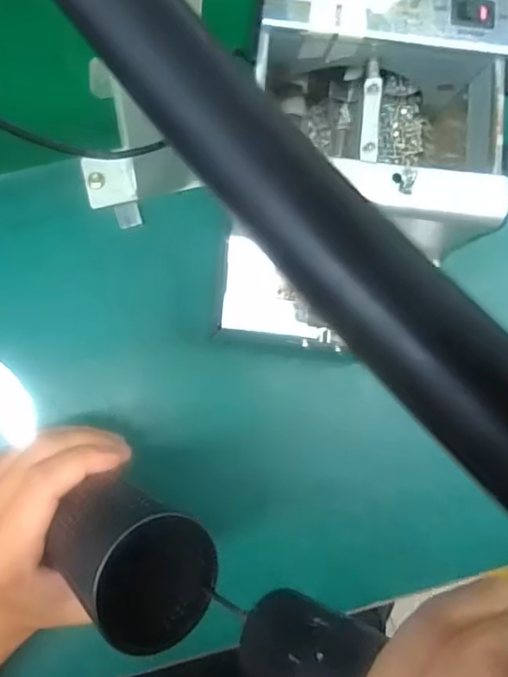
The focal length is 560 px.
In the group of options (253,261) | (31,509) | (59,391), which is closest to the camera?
(31,509)

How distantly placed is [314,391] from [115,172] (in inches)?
8.25

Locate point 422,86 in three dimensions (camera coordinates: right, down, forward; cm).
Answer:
(9.2, -14.0, 31.4)

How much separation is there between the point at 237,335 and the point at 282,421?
0.220ft

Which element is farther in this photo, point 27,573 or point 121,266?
point 121,266

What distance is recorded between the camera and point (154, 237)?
1.269 feet

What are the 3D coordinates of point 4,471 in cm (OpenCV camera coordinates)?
(-12.4, 6.6, 26.8)

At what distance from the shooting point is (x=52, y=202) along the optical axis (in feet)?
1.25

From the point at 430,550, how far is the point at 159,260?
26.6cm

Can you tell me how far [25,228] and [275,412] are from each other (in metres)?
0.22

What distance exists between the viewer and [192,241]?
385 mm

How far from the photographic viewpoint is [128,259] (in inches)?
15.19

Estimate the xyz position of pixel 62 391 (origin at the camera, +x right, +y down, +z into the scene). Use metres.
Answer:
(-0.133, 0.037, 0.375)

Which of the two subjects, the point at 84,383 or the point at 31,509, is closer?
the point at 31,509

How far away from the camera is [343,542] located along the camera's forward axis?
1.251 feet

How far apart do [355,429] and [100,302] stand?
7.78 inches

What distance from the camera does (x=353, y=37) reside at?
10.45 inches

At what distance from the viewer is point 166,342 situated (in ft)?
1.26

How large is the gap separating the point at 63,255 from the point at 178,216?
0.09 metres

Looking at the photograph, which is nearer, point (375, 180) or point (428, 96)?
point (375, 180)

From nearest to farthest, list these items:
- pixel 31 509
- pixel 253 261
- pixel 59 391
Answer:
pixel 31 509 < pixel 253 261 < pixel 59 391

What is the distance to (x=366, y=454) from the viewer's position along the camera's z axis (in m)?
0.39

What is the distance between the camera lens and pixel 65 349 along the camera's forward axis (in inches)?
14.99
